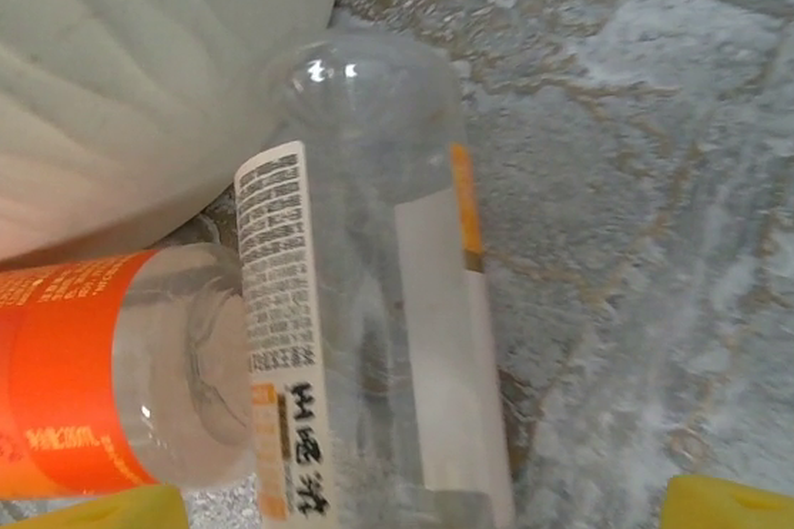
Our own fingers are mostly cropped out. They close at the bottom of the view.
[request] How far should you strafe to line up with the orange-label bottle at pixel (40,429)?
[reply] Maybe 7.7 cm left.
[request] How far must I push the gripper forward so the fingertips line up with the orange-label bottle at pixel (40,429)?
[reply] Roughly 1.9 cm ahead of the tips.
